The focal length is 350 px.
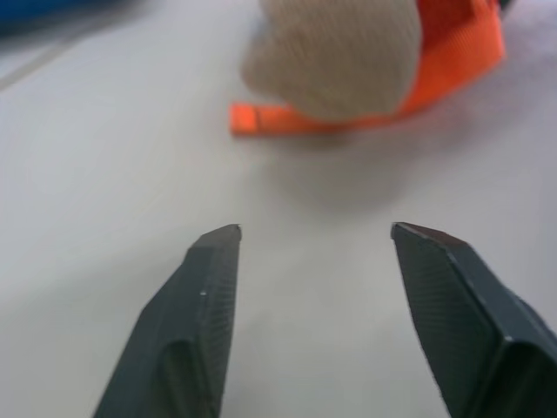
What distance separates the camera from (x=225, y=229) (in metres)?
0.091

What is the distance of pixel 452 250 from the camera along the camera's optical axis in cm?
7.3

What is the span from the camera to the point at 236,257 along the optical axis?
90mm

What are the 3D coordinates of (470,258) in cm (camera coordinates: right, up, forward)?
(4.0, -1.0, 7.1)

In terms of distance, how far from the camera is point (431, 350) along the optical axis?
7.8 centimetres

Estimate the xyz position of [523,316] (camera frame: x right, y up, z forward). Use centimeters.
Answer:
(4.3, -1.9, 6.0)

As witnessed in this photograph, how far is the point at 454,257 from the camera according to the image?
0.232 ft

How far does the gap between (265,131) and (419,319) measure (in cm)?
14.2

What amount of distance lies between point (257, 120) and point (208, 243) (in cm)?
13.2

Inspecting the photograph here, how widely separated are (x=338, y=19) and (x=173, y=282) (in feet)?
0.350

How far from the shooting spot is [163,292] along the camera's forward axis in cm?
6.8

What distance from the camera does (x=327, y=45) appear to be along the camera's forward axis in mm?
125

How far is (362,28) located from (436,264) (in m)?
0.091

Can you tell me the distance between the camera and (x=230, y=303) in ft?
0.262

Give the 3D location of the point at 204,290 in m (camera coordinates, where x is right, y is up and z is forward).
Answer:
(-0.014, -0.016, 0.066)

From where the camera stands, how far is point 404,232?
9.5 centimetres
